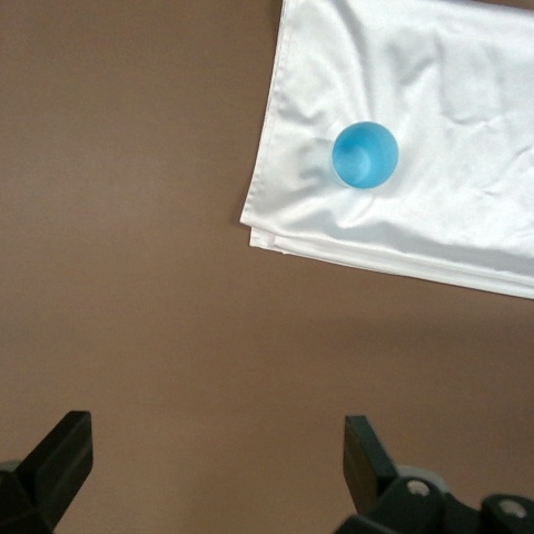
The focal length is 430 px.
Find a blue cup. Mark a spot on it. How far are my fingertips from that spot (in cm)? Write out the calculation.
Where the fingertips would meet: pixel (218, 434), depth: about 16.4 cm
Blue cup: pixel (365, 152), depth: about 49.0 cm
Ahead = object depth - fingertip depth = 49.0 - 16.4 = 32.6 cm
Right of the fingertips: about 14.6 cm
Down from the fingertips: about -19.7 cm
Straight-line distance = sqrt(ahead^2 + right^2 + down^2) = sqrt(32.6^2 + 14.6^2 + (-19.7)^2) = 40.8 cm
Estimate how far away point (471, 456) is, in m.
0.608
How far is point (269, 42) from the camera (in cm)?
55.0
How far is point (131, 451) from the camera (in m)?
0.621
